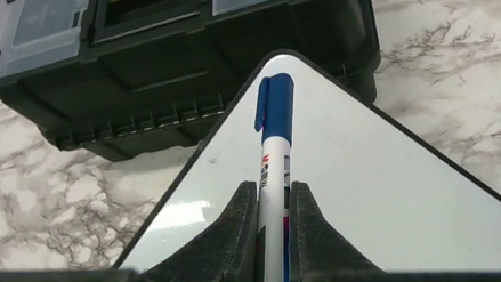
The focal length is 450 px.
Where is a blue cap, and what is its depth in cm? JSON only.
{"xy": [274, 127], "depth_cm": 16.3}
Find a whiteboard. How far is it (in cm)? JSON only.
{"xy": [385, 191], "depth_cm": 38.3}
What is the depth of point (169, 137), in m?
0.58
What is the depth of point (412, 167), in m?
0.38
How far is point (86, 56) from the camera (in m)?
0.44
